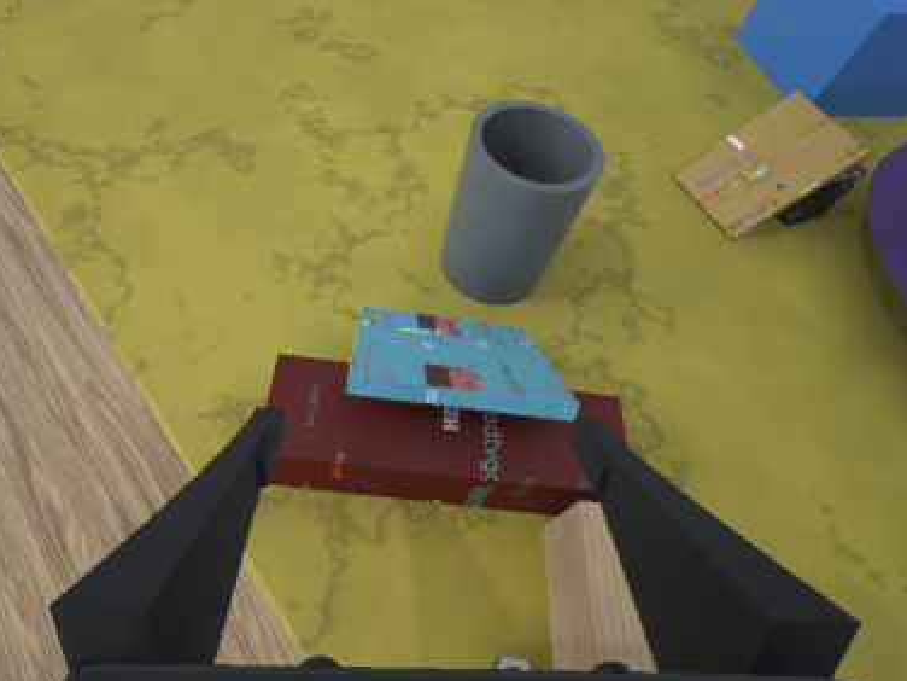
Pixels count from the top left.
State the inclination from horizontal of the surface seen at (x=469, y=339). 38 deg.
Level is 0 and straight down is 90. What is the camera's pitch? 55 deg.
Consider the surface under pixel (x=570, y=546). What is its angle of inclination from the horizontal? 90 deg.
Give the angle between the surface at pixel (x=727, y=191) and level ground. 37 deg.
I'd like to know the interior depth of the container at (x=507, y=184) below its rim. 61 mm.
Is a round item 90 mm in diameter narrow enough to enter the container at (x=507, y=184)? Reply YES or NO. NO.
